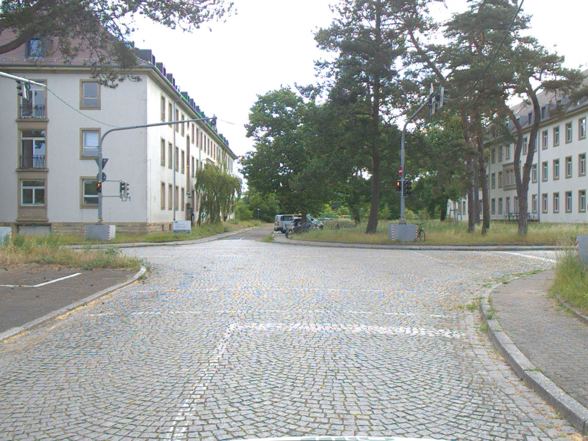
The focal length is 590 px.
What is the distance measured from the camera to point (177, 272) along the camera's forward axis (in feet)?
54.9

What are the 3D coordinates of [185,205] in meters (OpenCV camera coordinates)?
(-10.90, -1.45, 59.83)

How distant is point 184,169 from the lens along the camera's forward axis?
5962 centimetres

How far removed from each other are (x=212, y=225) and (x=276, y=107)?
13.6 meters

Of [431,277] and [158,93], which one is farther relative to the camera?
[158,93]

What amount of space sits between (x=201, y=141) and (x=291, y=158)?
21455mm

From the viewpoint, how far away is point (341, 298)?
36.7 feet

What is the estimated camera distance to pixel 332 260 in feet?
67.9

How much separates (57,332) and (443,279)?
31.7ft

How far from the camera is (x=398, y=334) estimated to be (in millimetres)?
7903

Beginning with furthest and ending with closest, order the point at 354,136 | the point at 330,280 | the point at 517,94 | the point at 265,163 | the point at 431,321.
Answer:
1. the point at 265,163
2. the point at 354,136
3. the point at 517,94
4. the point at 330,280
5. the point at 431,321

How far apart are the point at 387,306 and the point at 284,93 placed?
46099mm

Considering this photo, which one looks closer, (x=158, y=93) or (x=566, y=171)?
(x=158, y=93)

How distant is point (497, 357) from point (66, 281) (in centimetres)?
1041

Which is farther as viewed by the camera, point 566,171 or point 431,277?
point 566,171

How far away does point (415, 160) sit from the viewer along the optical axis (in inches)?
1420

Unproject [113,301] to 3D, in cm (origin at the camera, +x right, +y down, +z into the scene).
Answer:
(-337, 145, 1124)

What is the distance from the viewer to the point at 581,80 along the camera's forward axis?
3048 cm

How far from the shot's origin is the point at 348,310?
9.63 metres

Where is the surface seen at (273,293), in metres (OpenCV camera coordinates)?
(-0.40, 1.37, 11.81)

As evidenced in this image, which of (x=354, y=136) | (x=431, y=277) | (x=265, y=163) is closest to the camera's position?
(x=431, y=277)

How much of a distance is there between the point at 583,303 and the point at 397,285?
4772 mm

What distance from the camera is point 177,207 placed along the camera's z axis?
56404 millimetres
